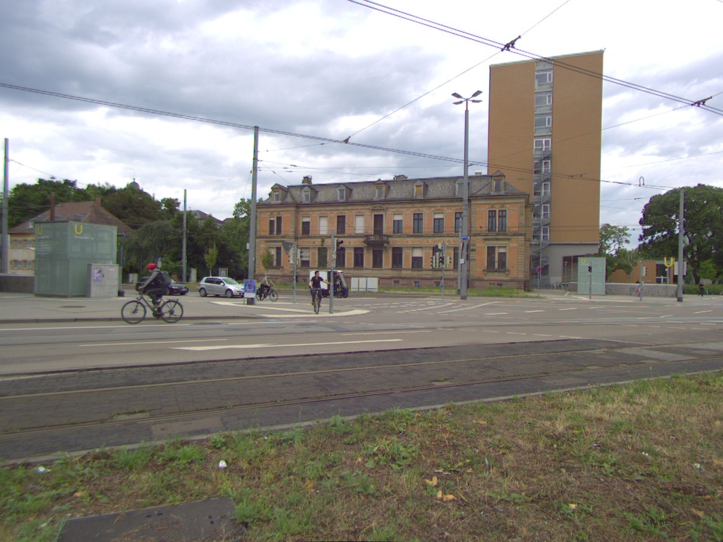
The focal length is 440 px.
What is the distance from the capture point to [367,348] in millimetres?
8587

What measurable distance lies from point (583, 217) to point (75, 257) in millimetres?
72957

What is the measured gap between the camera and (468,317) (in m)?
16.2

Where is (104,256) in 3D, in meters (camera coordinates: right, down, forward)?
(-15.28, -0.81, 26.32)

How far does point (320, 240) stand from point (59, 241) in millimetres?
27615

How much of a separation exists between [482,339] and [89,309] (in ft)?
43.9

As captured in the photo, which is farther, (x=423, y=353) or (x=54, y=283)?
(x=54, y=283)

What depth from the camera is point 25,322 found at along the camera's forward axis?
503 inches

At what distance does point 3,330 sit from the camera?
10712 millimetres

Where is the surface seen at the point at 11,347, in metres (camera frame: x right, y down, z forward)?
(-6.64, 1.39, 8.37)

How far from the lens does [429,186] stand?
5699 cm

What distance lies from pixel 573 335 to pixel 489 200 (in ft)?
143

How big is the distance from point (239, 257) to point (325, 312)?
58.2m

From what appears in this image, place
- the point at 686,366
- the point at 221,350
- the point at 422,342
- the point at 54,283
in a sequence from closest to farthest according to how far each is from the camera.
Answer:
the point at 686,366, the point at 221,350, the point at 422,342, the point at 54,283

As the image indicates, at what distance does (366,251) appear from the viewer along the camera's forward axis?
58.2m

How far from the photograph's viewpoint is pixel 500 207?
52.5 metres

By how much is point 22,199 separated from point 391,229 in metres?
68.5

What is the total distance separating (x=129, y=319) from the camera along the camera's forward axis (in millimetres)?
14035

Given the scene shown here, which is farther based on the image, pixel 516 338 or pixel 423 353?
pixel 516 338

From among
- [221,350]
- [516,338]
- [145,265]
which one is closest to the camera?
[221,350]

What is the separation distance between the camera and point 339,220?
59.7 meters

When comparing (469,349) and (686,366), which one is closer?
(686,366)

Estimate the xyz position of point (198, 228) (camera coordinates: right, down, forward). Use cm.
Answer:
(-2338, -590, 6365)
